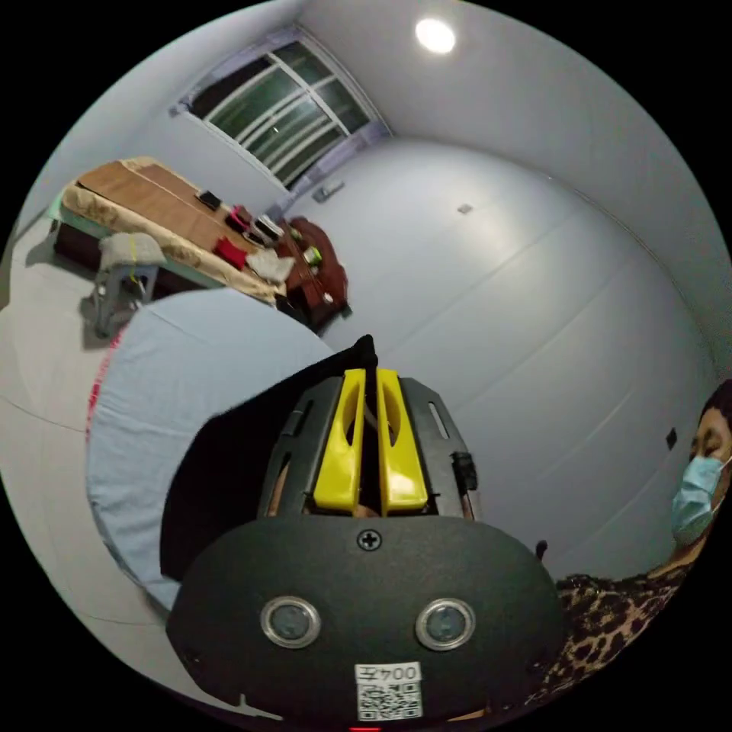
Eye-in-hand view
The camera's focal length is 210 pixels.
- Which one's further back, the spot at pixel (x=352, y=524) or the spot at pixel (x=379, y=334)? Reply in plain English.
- The spot at pixel (x=379, y=334), it's more distant.
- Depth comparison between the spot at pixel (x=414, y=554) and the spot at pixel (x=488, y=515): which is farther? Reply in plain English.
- The spot at pixel (x=488, y=515) is deeper.
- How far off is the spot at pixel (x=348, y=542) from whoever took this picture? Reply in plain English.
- The spot at pixel (x=348, y=542) sits about 4.5 centimeters away.
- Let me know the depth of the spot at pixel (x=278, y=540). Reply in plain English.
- I'd say 4.4 centimeters.
